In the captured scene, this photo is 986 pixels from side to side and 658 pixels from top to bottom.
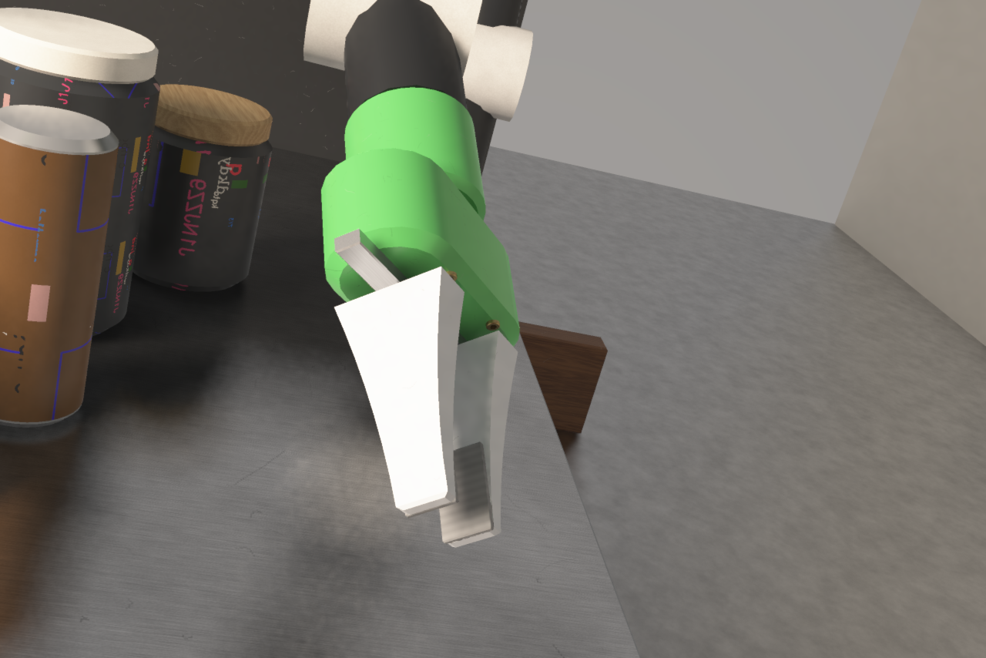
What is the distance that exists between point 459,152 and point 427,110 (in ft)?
0.066

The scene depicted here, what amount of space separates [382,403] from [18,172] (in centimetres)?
20.7

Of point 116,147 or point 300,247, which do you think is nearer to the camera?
point 116,147

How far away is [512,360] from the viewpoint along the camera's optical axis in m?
0.405

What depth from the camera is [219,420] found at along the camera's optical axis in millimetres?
559

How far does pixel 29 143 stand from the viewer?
456mm

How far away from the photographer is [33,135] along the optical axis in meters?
0.457

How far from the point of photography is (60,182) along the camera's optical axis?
18.29 inches

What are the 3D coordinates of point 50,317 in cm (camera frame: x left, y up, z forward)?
(18.8, 0.5, 48.8)

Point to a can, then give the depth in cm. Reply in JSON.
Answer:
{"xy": [50, 256], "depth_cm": 47.6}

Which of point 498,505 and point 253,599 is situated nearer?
point 498,505

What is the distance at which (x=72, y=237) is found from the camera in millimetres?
478

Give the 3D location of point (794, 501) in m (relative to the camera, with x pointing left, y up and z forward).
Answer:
(-0.688, -0.393, 2.615)

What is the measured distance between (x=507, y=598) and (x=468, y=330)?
139mm

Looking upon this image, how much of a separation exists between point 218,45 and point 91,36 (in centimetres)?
44.0

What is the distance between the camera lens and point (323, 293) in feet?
2.439

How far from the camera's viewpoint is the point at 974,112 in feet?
14.935

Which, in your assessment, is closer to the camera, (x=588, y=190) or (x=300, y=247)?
(x=300, y=247)
